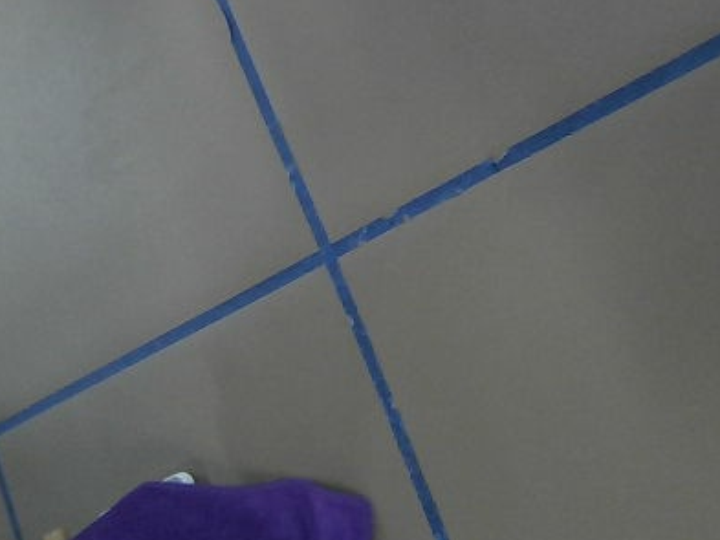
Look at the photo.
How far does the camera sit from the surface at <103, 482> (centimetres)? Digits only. 68.0
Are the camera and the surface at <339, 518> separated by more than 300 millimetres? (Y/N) Y.
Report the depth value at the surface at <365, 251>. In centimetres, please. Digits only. 52.8
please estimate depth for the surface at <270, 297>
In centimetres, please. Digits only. 57.2
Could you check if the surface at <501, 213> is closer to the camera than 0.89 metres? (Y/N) Y.
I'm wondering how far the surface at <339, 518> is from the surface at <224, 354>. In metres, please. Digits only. 0.138
